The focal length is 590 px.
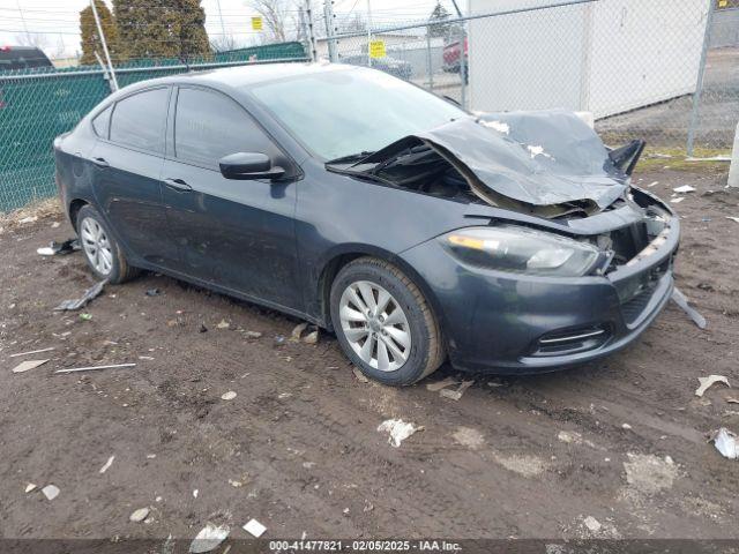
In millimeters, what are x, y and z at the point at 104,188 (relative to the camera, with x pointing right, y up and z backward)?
(-2082, 694, -4645)

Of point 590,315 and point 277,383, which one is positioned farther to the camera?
point 277,383

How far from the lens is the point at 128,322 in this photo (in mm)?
4520

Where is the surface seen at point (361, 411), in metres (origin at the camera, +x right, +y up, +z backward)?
(-0.04, -0.71, -3.11)

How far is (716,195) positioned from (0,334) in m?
6.67

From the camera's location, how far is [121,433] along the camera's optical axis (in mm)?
3129

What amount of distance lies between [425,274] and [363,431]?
0.85 metres

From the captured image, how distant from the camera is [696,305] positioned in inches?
151

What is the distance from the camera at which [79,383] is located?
3.68 meters

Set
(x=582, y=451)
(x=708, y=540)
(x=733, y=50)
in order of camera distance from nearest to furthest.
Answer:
(x=708, y=540)
(x=582, y=451)
(x=733, y=50)

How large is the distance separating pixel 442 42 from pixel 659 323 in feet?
39.4

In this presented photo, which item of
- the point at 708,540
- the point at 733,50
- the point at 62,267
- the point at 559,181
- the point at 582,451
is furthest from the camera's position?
the point at 733,50

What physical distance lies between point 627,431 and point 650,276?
81cm

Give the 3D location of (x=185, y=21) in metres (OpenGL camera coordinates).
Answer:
(-5.17, 7.18, -16.59)

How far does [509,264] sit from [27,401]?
2.92m

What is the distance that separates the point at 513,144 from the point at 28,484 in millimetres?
3115

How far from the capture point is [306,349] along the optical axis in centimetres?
381

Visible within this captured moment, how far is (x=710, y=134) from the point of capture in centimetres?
936

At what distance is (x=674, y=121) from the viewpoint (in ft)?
36.6

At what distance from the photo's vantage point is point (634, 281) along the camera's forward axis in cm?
288

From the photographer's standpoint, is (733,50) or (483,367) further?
(733,50)

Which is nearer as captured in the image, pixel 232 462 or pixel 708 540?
pixel 708 540

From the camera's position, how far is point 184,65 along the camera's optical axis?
33.8 feet
